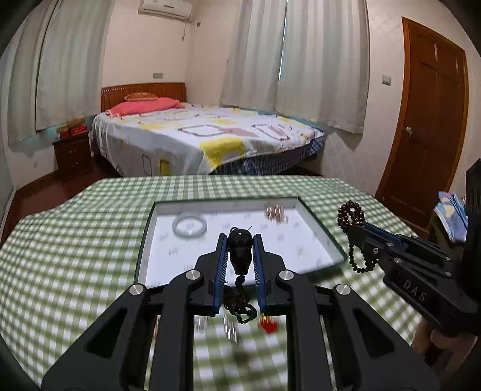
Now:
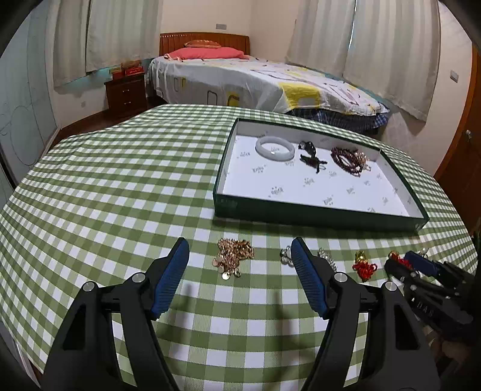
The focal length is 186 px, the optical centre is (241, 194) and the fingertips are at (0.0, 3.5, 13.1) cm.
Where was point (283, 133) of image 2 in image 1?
[196, 208]
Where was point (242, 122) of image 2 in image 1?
[159, 205]
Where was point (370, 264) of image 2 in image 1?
[273, 322]
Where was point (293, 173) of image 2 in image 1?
[203, 249]
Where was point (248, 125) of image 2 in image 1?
[165, 206]
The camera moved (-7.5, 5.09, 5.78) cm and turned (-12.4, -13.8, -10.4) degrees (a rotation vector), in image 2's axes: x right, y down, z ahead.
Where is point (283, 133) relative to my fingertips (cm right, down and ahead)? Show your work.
Match in image 1: (196, 208)
Lens distortion: too large to triangulate
Depth: about 33.4 cm
Right of the camera: about 8.0 cm
Down from the camera: about -11.4 cm
Offset = (right, down, depth) - fingertips = (8.0, -11.4, 33.4) - (0.0, 3.5, 13.1) = (8.0, -14.9, 20.3) cm
Would closing now pinch that exact spot? no
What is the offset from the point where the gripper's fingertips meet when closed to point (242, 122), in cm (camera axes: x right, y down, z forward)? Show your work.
Match in image 1: (159, 205)
Lens distortion: too large to triangulate
Depth: about 32.9 cm
Right of the camera: about 0.2 cm
Down from the camera: about -13.4 cm
Offset = (right, down, depth) - fingertips = (0.2, -13.4, 32.9) - (0.0, 3.5, 13.1) = (0.2, -16.9, 19.8) cm
Would closing now pinch that exact spot? no
